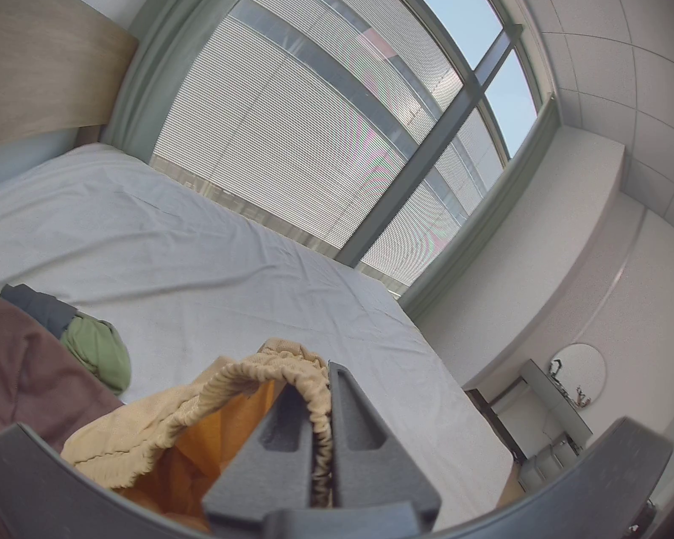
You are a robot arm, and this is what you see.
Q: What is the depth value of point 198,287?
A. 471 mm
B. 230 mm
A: A
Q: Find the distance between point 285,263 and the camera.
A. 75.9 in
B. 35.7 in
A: B
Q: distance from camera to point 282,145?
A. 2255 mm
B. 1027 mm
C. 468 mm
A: B
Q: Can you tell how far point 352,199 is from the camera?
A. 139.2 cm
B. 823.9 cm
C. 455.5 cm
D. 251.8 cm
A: A
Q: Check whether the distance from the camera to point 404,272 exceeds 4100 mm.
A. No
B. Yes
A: A
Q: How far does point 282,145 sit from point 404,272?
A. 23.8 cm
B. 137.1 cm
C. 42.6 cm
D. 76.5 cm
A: B
